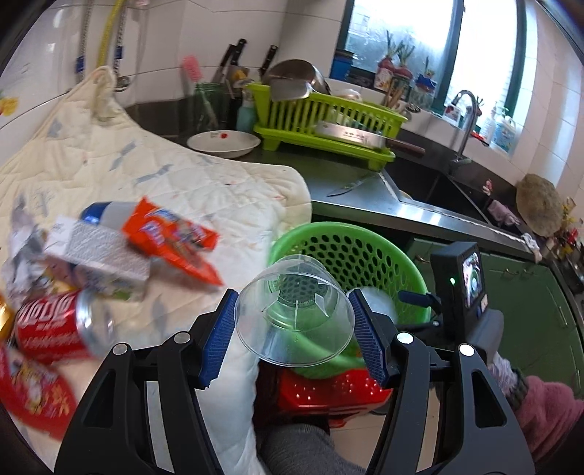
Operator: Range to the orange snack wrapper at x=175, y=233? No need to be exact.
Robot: 195 mm
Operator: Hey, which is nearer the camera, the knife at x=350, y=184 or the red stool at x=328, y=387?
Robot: The red stool
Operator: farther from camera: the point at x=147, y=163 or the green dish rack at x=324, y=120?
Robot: The green dish rack at x=324, y=120
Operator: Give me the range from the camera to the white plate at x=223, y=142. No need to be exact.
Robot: 550 mm
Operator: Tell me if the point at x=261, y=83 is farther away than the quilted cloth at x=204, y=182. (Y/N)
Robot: Y
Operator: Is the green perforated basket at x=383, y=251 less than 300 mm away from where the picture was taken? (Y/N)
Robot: N
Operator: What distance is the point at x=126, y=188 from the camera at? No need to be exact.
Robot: 319 mm
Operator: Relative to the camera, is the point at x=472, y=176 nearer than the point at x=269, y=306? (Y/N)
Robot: N
